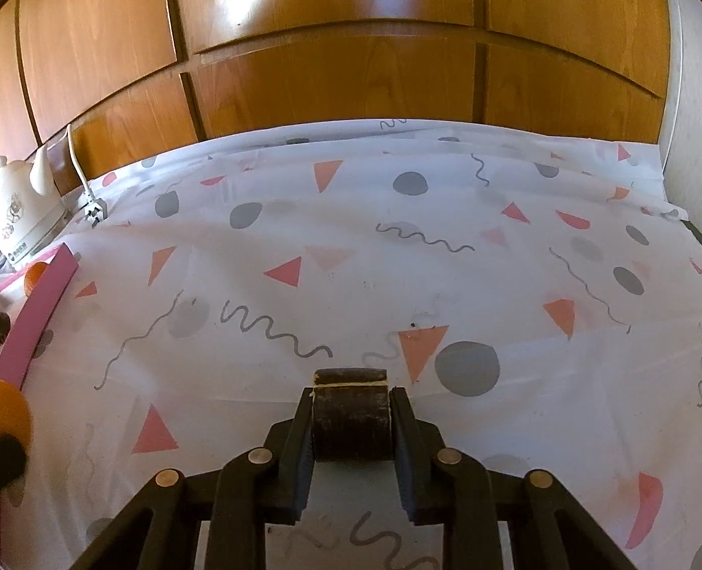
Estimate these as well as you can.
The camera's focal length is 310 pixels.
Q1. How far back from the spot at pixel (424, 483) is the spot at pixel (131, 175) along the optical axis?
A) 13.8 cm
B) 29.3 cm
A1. B) 29.3 cm

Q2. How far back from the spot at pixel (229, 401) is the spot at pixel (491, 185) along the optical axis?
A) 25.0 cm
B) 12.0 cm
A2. B) 12.0 cm

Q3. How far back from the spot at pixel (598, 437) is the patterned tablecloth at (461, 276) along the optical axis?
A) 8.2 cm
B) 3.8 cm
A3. A) 8.2 cm

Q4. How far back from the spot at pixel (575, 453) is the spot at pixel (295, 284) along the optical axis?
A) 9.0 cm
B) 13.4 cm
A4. A) 9.0 cm

